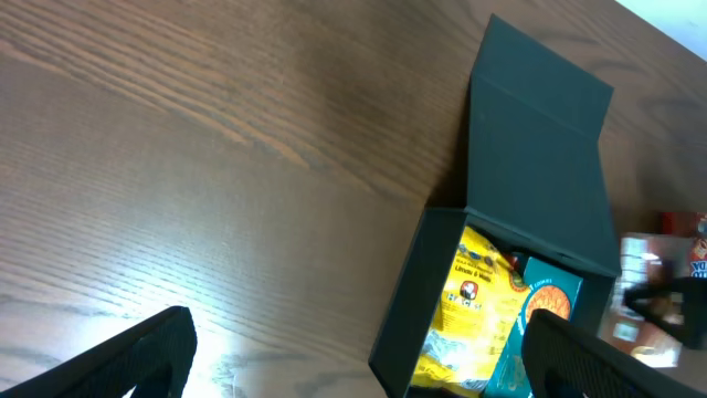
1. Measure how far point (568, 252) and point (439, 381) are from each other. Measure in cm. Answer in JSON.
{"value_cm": 17.9}
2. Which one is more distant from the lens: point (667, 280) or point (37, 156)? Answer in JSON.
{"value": "point (667, 280)"}
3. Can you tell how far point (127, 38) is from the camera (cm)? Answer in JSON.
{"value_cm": 31.7}
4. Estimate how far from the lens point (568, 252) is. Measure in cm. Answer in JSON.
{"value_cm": 34.6}
